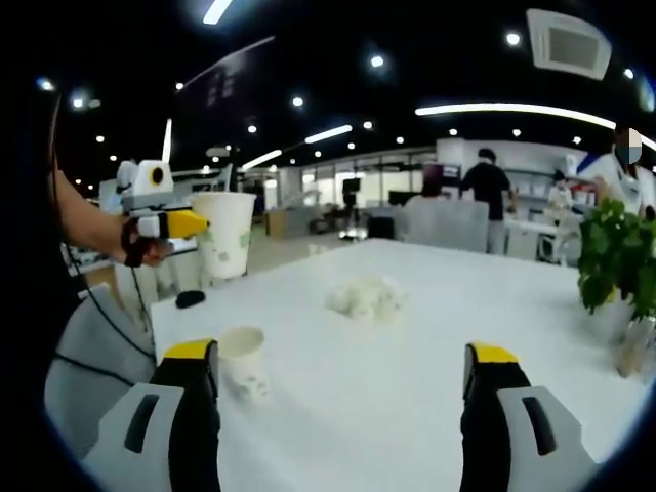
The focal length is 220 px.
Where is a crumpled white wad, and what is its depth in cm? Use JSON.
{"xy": [366, 297], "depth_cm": 42.5}
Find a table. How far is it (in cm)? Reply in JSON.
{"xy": [410, 359], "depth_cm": 31.4}
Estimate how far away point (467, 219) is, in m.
0.972
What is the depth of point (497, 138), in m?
3.393
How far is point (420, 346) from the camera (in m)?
0.341
